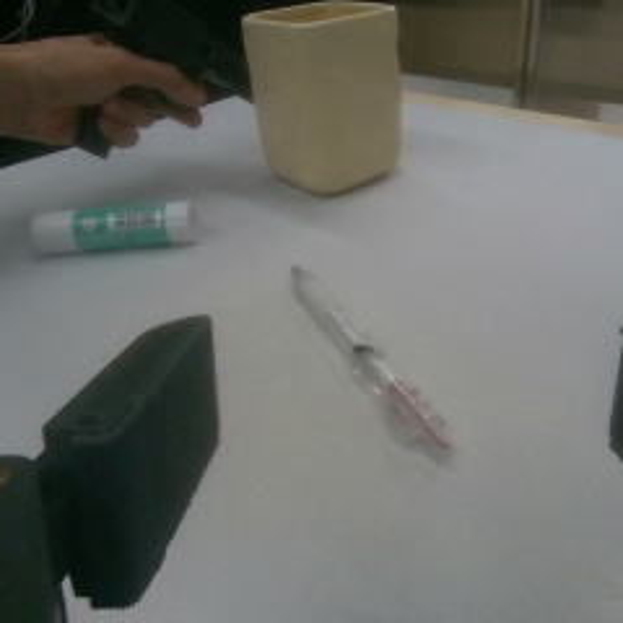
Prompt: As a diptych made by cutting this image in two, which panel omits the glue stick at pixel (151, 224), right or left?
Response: Right.

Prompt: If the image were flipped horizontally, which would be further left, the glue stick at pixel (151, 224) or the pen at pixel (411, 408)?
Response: The pen.

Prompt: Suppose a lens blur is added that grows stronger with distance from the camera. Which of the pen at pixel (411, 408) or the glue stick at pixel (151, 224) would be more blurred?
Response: The glue stick.

